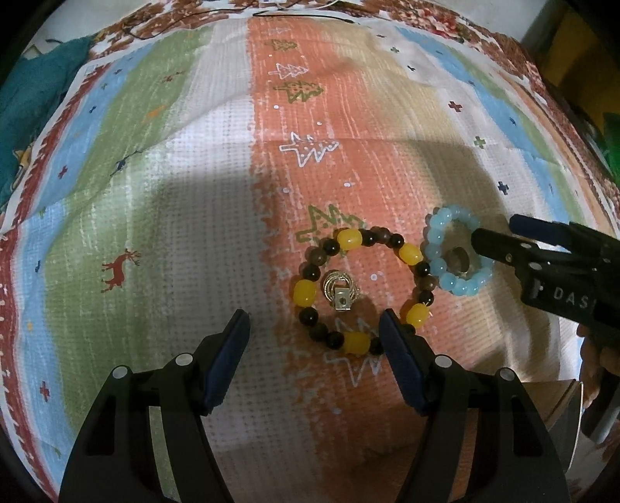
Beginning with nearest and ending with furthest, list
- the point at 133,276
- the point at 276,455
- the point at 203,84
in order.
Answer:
1. the point at 276,455
2. the point at 133,276
3. the point at 203,84

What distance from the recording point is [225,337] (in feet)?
0.283

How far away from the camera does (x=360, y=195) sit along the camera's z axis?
15.0 cm

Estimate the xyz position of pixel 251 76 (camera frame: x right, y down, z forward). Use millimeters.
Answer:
(-65, -185, 188)

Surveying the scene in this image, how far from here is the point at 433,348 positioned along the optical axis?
0.121 metres

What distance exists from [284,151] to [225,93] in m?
0.102

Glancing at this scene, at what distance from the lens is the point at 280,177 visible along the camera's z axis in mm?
148

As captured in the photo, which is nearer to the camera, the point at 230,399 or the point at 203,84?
the point at 230,399

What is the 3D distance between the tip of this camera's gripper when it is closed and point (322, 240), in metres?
0.044

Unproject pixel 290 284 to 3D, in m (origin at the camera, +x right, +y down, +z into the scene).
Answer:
(-0.013, 0.016, 0.127)

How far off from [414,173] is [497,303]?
0.385 ft

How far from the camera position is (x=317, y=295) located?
0.414 feet

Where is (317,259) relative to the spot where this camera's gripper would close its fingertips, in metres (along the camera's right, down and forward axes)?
(0.002, -0.033, 0.001)

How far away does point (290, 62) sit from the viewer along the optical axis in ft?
0.667

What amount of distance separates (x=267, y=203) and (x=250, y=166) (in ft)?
0.108

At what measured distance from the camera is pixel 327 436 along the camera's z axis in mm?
98

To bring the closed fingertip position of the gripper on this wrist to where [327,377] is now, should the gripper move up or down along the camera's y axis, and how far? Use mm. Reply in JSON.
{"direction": "down", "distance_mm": 27}

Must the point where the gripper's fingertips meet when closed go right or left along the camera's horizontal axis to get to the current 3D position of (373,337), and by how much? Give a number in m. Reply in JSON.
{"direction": "right", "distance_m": 0.032}

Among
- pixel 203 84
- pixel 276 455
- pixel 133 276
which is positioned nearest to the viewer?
pixel 276 455

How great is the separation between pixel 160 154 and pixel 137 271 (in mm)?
83

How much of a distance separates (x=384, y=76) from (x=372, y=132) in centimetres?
11.6

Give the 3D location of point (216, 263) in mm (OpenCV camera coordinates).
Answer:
(-55, 4, 125)

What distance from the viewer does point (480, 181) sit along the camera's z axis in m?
0.173

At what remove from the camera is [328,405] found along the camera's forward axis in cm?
10.4

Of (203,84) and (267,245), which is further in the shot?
(203,84)

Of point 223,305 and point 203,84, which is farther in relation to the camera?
point 203,84
